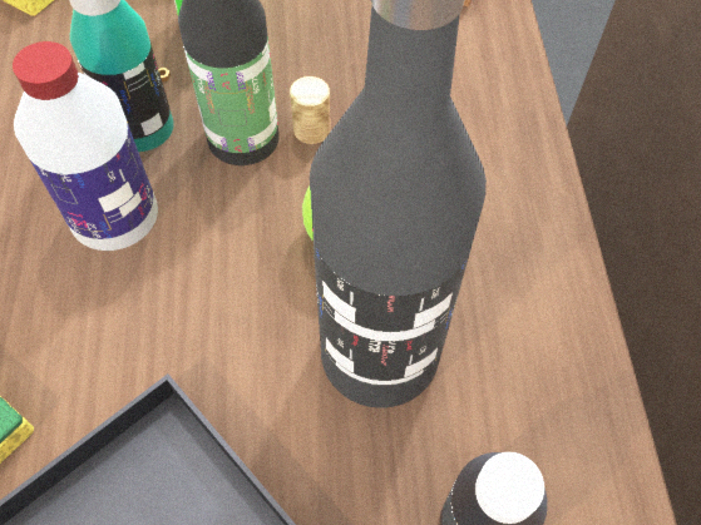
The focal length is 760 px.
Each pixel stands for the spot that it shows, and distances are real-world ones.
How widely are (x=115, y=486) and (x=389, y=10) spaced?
1.075ft

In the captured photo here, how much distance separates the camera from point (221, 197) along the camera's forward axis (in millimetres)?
546

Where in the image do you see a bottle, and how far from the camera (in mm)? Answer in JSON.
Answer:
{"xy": [493, 508], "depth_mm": 346}

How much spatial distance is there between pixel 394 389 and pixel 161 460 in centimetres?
14.2

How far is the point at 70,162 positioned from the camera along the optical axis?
0.44m

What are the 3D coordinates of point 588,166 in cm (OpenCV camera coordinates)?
(37.9, -15.4, 119.9)

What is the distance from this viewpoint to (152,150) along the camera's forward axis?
56.6cm

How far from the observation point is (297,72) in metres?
0.61

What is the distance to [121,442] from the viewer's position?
0.46 m

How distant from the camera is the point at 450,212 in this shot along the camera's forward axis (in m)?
0.30

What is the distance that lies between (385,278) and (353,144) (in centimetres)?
6.5

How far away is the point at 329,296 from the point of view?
14.65 inches

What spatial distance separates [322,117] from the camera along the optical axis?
0.55m

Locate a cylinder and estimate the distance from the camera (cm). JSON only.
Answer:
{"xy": [310, 109], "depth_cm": 53.6}

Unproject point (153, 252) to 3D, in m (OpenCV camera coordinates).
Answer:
(-0.133, -0.007, 0.523)
